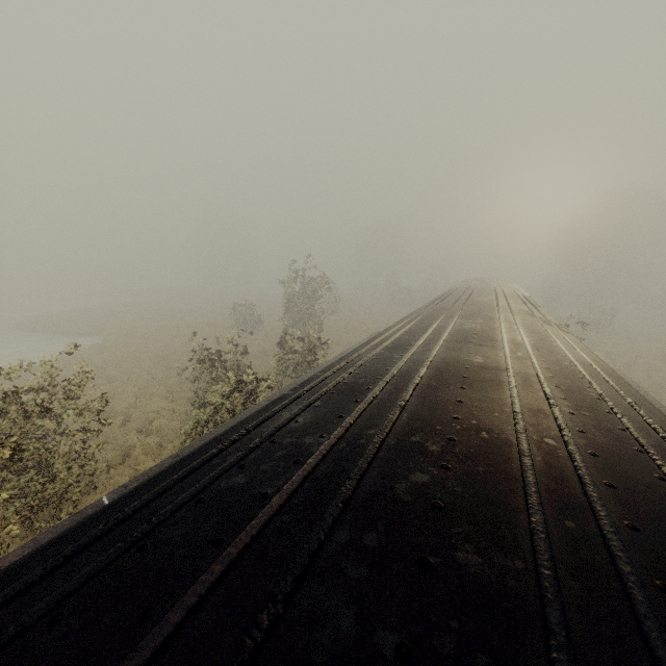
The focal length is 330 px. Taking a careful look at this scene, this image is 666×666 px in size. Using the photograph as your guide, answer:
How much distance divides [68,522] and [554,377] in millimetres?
4277

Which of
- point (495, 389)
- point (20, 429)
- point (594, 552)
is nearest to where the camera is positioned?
point (594, 552)

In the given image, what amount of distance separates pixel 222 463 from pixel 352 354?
3012 mm

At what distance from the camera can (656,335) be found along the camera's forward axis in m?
30.7

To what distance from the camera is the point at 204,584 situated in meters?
1.21

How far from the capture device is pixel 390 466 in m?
1.89

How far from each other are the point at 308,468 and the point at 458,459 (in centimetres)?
87

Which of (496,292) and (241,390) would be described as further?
(496,292)

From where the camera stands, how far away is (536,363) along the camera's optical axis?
3.92 meters

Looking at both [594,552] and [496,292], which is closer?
[594,552]

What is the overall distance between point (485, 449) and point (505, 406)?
31.1 inches

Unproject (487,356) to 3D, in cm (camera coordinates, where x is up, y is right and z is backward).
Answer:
(-29, 191, -412)

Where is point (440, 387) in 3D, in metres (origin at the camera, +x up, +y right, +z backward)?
(-0.50, 0.99, -3.08)

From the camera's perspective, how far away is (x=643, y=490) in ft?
6.08

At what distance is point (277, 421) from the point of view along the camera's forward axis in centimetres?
274

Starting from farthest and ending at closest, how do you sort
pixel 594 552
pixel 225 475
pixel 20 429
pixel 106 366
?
pixel 106 366, pixel 20 429, pixel 225 475, pixel 594 552

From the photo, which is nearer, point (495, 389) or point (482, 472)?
point (482, 472)

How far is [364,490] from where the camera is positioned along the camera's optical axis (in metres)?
1.70

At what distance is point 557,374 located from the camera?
3748mm

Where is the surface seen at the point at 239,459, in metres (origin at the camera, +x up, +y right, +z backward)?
(-0.82, -0.60, -2.16)

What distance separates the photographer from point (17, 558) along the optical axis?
1579mm
